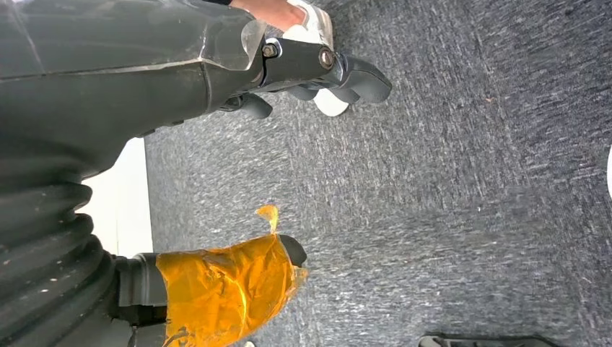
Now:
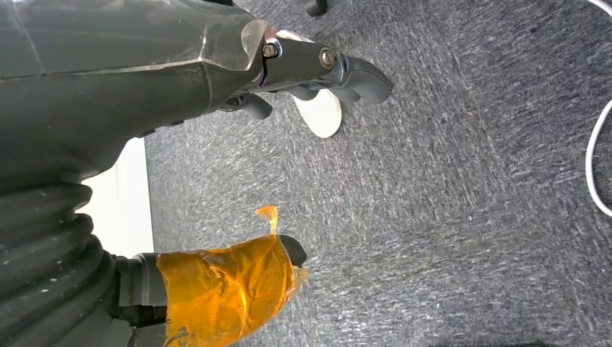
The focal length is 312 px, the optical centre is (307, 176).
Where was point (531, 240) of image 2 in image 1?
[540, 235]
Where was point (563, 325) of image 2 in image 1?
[564, 321]
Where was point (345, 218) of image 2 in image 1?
[348, 200]
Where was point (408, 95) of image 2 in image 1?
[423, 77]
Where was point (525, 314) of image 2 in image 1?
[526, 308]
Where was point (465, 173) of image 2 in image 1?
[477, 162]
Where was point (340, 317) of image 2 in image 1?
[337, 298]
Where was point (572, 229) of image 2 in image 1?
[585, 227]
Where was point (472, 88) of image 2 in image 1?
[493, 73]
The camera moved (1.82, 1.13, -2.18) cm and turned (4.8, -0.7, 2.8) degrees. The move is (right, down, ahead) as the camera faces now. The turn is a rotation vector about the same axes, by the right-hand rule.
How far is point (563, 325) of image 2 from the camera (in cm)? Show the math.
Same point in image 1: (564, 321)
Lens distortion: small
Corrected for the turn = (564, 321) rotated by (-4.8, 0.7, -2.8) degrees = (590, 342)
Shift in x = 590 - 563 = 27 px
Pixels from centre = 590 - 307 = 283 px
Depth = (focal length * move right - pixels from centre * move ahead) / shift = (312 * 1.82 - 283 * (-2.18)) / 27 = (567.84 - (-616.94)) / 27 = 1184.78 / 27 = 43.9 cm
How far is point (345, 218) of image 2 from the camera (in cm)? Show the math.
Same point in image 1: (348, 200)
Lens distortion: small
Corrected for the turn = (348, 200) rotated by (-4.8, 0.7, -2.8) degrees = (354, 224)
Shift in x = 354 - 345 = 9 px, too small to triangulate
Depth: about 69.9 cm
